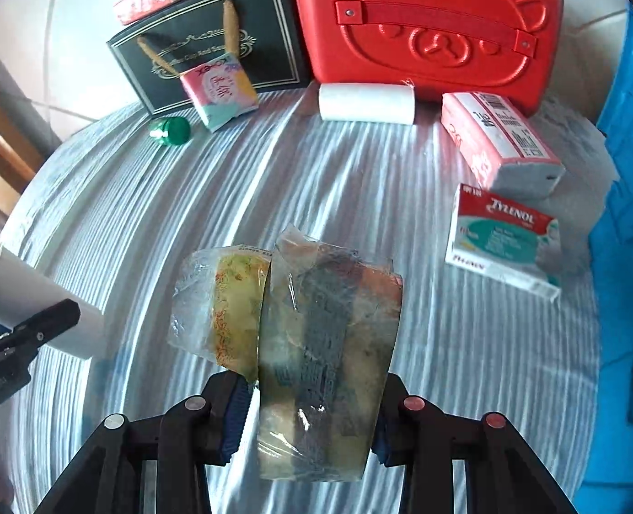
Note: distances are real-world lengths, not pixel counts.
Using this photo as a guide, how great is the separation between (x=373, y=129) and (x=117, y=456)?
0.33 meters

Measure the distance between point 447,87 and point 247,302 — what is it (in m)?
0.31

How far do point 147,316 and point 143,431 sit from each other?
0.18m

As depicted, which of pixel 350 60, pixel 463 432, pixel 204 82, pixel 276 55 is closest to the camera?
pixel 463 432

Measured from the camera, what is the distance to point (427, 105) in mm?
295

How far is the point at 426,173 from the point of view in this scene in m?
0.24

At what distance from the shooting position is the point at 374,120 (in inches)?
10.93

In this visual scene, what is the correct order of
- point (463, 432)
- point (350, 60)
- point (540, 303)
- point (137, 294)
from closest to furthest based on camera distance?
point (463, 432)
point (540, 303)
point (137, 294)
point (350, 60)

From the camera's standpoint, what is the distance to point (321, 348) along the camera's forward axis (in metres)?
0.08

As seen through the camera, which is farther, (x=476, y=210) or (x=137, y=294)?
(x=137, y=294)

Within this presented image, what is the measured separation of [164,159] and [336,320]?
34.7 centimetres

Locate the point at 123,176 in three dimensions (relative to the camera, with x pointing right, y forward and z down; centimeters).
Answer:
(-27.5, 32.5, -12.2)

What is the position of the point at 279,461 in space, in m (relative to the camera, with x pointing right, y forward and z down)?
(-0.012, 0.076, 0.069)

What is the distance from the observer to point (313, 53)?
0.26 metres

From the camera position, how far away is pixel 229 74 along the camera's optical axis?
282mm

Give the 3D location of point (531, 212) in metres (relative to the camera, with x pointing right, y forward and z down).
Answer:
(0.187, 0.191, -0.042)

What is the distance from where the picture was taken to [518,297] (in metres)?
0.18

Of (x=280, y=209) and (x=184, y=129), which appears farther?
(x=184, y=129)

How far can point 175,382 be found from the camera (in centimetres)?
18.4

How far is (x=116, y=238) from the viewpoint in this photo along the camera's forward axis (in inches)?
10.49

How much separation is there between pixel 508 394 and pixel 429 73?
0.31 metres

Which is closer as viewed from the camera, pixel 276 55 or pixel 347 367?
pixel 347 367

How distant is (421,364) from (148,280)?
0.797 feet
